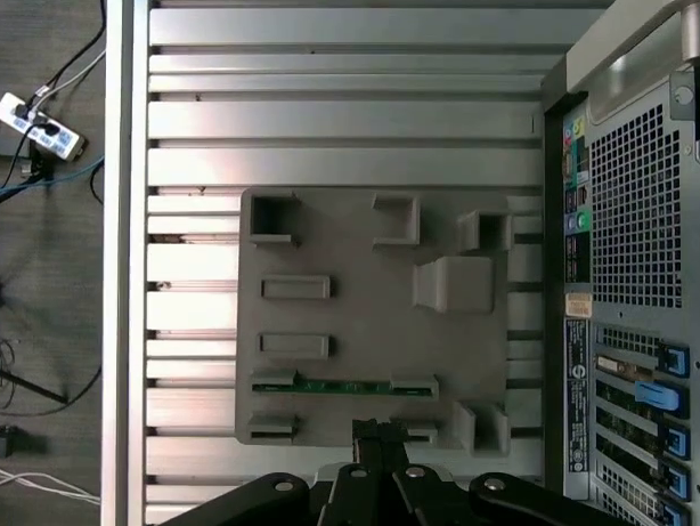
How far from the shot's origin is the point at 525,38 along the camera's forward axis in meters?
0.376

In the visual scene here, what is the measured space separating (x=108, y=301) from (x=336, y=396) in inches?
7.97

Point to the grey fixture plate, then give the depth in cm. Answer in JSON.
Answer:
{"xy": [364, 251], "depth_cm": 36.4}

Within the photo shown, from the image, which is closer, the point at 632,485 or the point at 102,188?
the point at 632,485

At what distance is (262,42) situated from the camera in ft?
1.241

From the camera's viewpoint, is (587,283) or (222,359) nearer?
(587,283)

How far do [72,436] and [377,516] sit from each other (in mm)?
1392

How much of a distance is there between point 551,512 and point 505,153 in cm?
31.9

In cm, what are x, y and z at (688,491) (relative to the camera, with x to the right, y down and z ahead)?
(16.7, 11.2, 21.9)

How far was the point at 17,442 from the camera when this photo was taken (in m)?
1.188

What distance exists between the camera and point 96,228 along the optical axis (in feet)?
3.965

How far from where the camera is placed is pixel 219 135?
37.6 centimetres

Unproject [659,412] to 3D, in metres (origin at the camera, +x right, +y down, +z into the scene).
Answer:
(0.165, 0.080, 0.237)

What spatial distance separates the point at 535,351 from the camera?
0.367 metres

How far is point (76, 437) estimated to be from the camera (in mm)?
1193

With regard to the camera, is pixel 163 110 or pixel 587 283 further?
pixel 163 110

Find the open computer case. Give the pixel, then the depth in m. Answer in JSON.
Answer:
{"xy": [637, 217], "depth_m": 0.262}

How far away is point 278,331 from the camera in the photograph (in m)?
0.360

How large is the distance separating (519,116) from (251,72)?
22.6cm
